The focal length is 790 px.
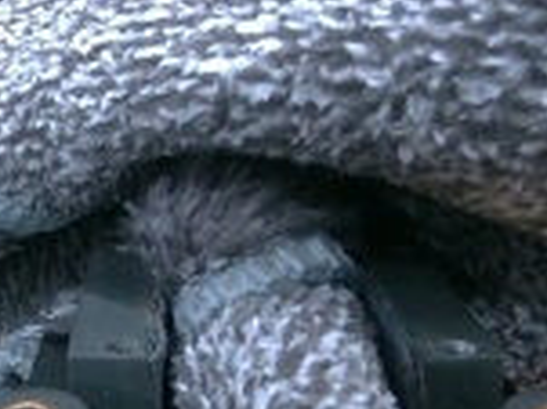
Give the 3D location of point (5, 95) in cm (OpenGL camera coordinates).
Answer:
(-2.9, 1.2, -8.2)

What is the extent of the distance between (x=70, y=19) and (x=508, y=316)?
0.195 ft

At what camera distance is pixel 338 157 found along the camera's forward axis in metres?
0.079

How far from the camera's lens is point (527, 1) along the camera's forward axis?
7.3cm

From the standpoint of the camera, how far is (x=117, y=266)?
0.292ft

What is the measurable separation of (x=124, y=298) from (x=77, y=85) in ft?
0.076

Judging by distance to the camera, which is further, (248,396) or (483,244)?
(483,244)

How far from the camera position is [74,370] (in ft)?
0.245

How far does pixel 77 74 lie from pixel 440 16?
3.6cm

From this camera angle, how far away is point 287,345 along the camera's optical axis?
7.7 centimetres

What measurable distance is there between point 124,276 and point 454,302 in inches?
1.40

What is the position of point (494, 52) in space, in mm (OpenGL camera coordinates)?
(19, 13, -73)

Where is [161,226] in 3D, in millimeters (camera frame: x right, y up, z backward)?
(-13, -2, -87)

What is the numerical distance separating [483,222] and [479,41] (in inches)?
1.03

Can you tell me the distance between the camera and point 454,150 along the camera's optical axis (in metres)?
0.077

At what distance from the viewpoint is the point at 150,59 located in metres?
0.078

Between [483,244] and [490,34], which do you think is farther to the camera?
[483,244]

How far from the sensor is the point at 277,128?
0.253 feet

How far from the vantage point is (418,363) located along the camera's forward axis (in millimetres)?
75
